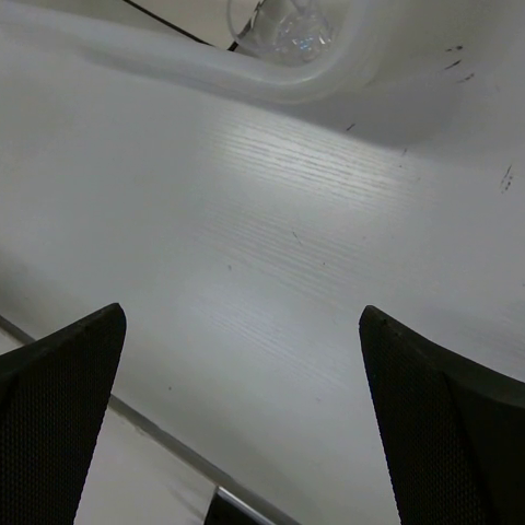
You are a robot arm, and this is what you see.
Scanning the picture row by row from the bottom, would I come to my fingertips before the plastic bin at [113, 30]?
yes

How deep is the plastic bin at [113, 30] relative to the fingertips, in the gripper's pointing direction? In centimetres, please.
21.5 centimetres

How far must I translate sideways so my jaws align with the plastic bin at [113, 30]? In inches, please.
3.6 inches to the left

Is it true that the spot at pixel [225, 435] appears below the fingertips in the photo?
yes

